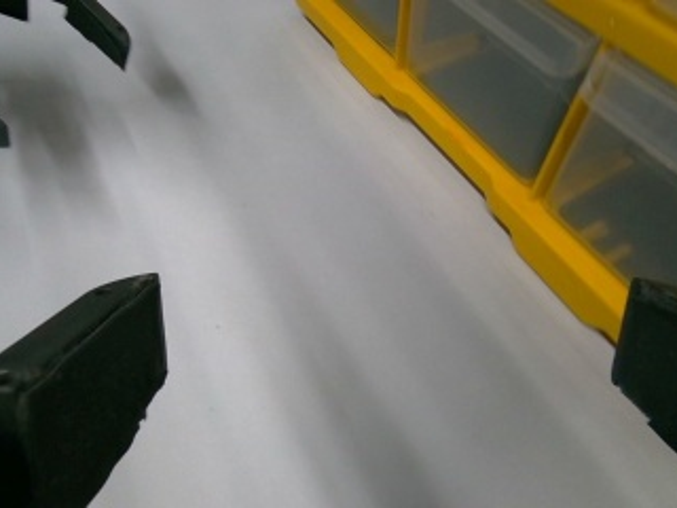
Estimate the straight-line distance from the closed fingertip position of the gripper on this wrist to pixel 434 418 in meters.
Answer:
0.105

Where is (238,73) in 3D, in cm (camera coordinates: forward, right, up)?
(32.9, -7.2, 13.0)

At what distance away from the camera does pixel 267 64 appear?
0.333 metres

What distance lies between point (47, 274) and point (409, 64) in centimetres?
23.4

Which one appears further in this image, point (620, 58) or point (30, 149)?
point (30, 149)

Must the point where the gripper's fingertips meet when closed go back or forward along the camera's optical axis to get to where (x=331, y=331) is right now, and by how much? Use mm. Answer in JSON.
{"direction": "forward", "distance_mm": 102}

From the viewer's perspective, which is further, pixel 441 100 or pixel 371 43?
pixel 371 43

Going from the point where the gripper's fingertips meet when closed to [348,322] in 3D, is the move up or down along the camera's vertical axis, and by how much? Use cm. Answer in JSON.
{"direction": "down", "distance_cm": 2.6}

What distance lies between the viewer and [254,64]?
1.095ft

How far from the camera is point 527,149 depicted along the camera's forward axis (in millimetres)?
216

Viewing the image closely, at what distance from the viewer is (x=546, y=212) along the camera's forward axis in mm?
219

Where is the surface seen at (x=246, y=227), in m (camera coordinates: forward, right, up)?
(0.251, -0.050, 0.014)

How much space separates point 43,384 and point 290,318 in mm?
162

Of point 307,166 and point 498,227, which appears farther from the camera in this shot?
point 307,166

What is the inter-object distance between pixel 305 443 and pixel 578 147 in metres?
0.166

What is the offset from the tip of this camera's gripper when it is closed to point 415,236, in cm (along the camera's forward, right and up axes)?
(13.2, 3.1, 1.6)

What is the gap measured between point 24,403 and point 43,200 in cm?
25.3

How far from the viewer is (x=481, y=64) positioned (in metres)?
0.221

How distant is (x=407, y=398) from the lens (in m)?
0.196

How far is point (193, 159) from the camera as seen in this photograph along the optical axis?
28.1cm

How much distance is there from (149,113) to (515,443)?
28.8cm

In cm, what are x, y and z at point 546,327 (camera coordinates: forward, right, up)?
(21.3, 9.7, -3.4)

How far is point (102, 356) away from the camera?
0.071 metres

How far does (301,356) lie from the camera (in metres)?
0.209

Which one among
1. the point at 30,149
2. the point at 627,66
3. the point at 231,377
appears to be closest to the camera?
the point at 627,66

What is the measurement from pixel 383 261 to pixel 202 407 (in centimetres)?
11.0

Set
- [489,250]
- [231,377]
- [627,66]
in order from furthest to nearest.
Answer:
1. [489,250]
2. [231,377]
3. [627,66]
